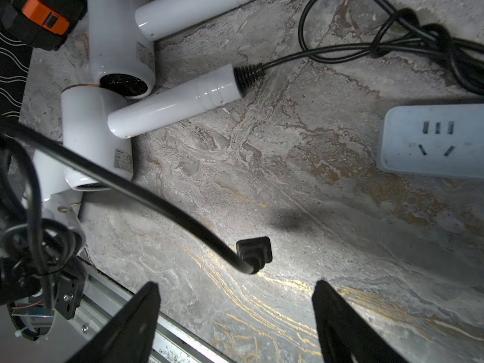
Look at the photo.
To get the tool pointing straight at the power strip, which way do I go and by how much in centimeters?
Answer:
15.1 centimeters right; 4.8 centimeters up
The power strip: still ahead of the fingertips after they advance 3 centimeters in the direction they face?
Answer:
Yes
